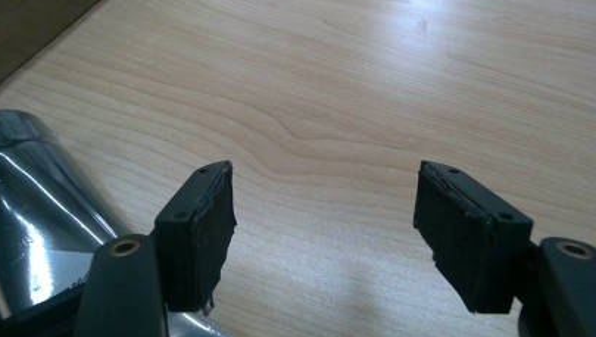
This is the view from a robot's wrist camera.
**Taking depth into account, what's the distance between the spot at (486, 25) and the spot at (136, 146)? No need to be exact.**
10 inches

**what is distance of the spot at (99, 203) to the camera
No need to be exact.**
5 inches

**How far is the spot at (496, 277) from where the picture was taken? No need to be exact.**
3 inches

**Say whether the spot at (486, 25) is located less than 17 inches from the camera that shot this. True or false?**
True

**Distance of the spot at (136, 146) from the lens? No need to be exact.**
7 inches

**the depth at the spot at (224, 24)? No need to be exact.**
9 inches

